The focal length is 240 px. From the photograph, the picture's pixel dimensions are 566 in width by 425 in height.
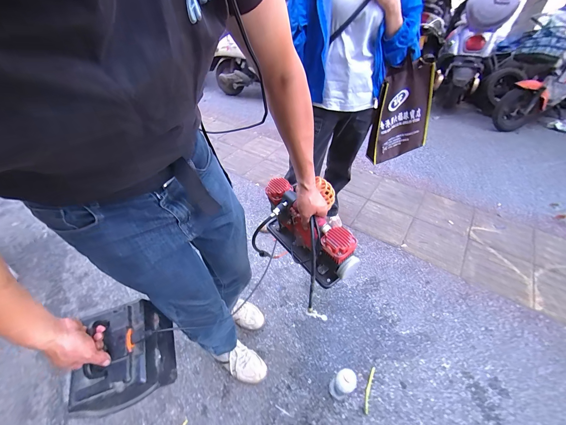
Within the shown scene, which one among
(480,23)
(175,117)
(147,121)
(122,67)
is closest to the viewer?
(122,67)

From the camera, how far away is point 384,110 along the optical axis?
949 mm

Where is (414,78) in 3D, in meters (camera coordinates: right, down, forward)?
(0.504, -0.513, 0.909)

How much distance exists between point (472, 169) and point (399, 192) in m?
0.56

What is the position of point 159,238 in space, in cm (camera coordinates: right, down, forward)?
(-25.3, 5.3, 48.8)

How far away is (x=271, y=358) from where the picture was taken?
0.95 meters

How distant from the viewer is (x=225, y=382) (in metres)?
0.90

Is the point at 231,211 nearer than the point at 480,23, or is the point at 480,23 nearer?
the point at 231,211

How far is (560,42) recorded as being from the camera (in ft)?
4.96

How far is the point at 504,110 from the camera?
189.4cm

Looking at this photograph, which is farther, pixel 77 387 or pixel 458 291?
pixel 458 291

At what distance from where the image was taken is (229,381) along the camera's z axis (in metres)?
0.91

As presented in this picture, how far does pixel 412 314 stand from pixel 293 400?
2.024 ft

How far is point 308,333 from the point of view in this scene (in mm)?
1017

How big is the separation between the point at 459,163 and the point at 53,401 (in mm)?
2500

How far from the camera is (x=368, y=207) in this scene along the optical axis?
5.043ft

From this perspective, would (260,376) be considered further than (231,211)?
Yes

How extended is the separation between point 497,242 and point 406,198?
1.650 feet

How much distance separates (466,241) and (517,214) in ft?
1.28

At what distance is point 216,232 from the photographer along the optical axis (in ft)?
1.96

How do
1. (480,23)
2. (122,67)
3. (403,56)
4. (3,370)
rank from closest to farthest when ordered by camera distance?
(122,67) → (403,56) → (3,370) → (480,23)

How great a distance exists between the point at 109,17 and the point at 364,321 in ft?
3.83

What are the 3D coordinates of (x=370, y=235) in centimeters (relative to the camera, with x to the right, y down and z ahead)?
(49.6, 13.2, 135.3)
